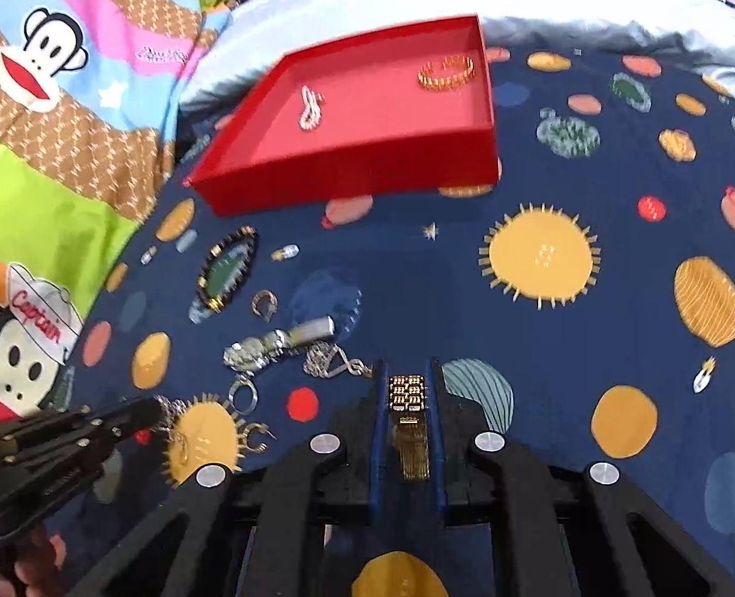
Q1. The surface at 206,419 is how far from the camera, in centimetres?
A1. 21.5 cm.

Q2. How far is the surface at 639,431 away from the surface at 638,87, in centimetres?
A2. 31.7 cm.

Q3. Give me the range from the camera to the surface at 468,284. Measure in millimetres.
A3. 202 mm.

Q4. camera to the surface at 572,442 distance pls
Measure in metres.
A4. 0.143 m.

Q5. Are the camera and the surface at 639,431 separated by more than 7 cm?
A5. Yes.

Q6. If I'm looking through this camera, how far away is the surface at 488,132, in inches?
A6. 7.6 in.

